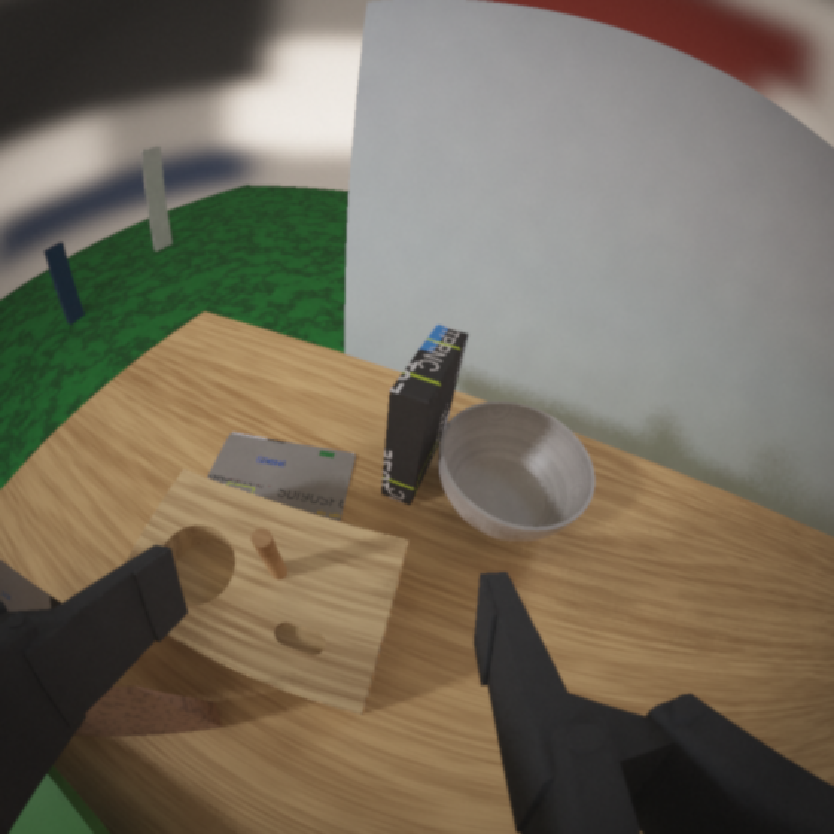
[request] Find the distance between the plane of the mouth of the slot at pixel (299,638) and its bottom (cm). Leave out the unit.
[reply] 0.4
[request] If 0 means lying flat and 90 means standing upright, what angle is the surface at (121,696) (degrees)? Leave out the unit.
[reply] 80
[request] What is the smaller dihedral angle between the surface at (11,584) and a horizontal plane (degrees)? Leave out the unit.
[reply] 90
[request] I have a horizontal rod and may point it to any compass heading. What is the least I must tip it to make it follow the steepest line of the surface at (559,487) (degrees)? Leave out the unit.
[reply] 56
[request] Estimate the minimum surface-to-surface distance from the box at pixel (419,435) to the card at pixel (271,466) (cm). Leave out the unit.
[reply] 1.9
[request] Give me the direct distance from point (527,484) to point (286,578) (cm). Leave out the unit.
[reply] 14.8
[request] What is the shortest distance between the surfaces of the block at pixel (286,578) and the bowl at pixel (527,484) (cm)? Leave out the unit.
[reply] 3.3
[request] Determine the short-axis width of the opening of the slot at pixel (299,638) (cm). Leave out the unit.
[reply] 0.9
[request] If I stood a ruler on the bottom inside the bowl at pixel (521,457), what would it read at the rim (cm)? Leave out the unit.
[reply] 3.3
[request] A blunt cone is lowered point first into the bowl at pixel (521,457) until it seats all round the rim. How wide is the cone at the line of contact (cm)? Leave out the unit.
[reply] 8.2
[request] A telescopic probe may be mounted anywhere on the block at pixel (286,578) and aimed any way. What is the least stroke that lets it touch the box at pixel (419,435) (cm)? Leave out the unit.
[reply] 4.0
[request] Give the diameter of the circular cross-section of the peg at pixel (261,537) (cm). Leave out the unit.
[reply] 0.7
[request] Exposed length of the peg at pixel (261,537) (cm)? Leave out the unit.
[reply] 3.0
